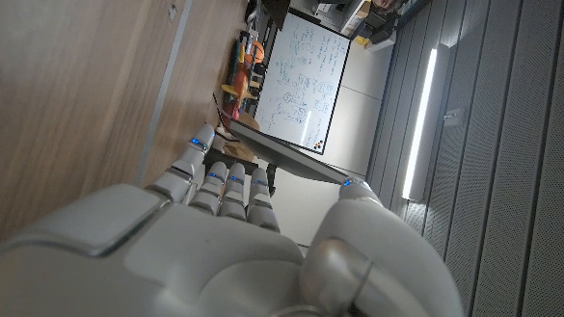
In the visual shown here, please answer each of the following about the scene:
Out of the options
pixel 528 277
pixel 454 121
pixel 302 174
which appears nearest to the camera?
pixel 302 174

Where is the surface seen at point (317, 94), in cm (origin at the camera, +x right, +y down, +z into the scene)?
(35.1, -58.3, 215.3)

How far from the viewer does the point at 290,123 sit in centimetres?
210.2

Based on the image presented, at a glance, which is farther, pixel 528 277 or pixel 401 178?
pixel 401 178

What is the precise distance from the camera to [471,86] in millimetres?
1655

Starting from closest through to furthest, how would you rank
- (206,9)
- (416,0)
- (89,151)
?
1. (89,151)
2. (206,9)
3. (416,0)

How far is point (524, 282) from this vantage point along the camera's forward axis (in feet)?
3.682

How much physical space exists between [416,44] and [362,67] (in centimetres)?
55.0

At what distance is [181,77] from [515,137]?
1.836 metres

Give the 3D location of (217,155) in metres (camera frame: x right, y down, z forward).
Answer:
(-0.176, -0.007, 0.576)

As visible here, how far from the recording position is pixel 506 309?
1.159 meters

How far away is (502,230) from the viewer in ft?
4.133

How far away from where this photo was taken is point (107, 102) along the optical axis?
168mm

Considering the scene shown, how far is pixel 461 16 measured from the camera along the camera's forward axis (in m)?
1.898

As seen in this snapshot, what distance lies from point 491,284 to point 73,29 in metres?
1.893

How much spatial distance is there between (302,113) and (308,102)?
4.46 inches

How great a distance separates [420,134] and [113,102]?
2095 millimetres

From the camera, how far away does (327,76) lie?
2.165m

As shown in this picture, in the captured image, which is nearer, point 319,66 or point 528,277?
point 528,277

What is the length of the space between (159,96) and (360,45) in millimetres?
2670

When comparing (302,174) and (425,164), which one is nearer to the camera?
(302,174)

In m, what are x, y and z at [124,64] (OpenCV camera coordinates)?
(-0.132, -0.073, 0.178)

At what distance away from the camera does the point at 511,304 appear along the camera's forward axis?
114.3 cm
